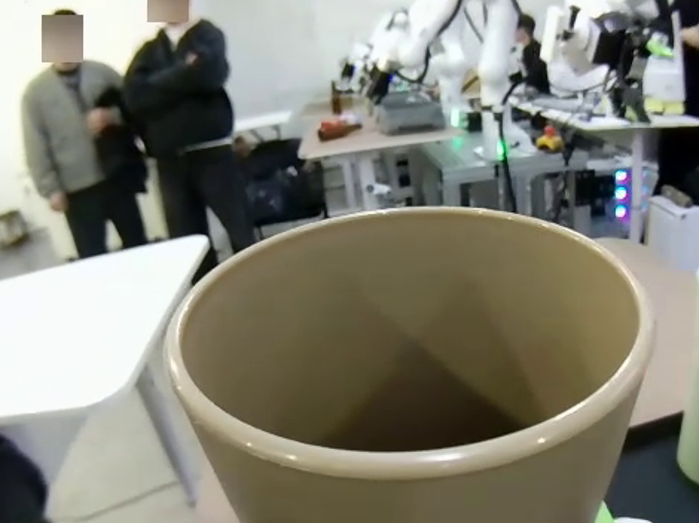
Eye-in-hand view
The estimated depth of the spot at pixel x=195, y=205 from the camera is 8 feet.
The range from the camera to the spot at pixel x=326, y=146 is 6 feet.
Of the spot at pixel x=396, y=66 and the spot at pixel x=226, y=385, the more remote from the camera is the spot at pixel x=396, y=66.
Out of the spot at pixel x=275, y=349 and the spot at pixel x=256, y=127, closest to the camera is the spot at pixel x=275, y=349.
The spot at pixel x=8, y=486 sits 1 foot from the camera.
